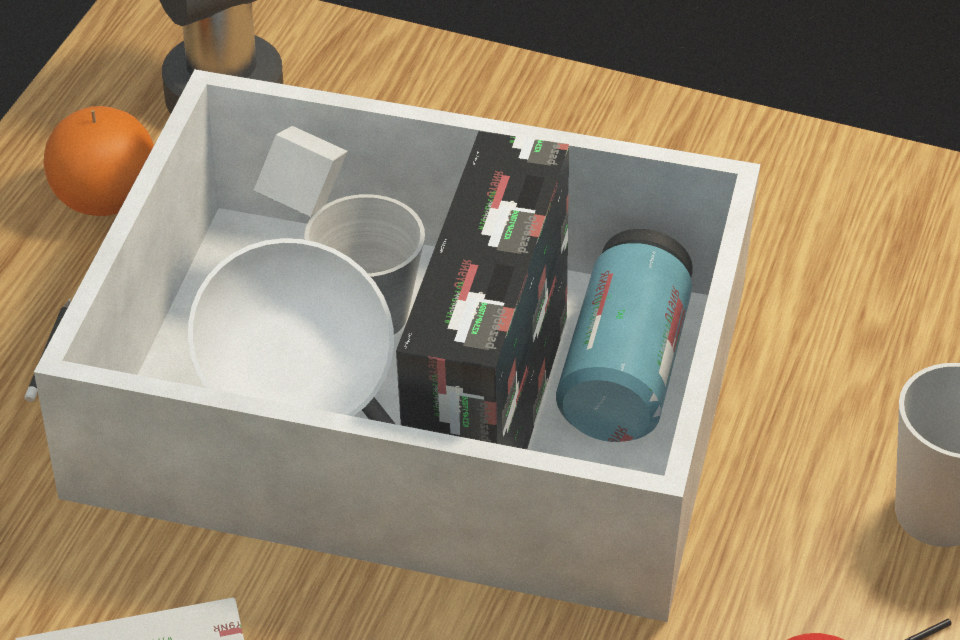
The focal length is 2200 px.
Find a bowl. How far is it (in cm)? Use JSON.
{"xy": [292, 327], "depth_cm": 143.7}
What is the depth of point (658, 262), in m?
1.48
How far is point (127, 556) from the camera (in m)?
1.39
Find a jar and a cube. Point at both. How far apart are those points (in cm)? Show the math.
Jar: pixel (626, 337), depth ≈ 143.0 cm
Cube: pixel (300, 170), depth ≈ 146.8 cm
Gap in the image plane ≈ 24.2 cm
Depth gap = 146.8 − 143.0 = 3.8 cm
Total distance = √(gap in the image plane² + depth gap²) = √(24.2² + 3.8²) = 24.5 cm
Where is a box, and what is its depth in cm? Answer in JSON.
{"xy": [491, 297], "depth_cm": 132.4}
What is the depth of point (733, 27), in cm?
320.8
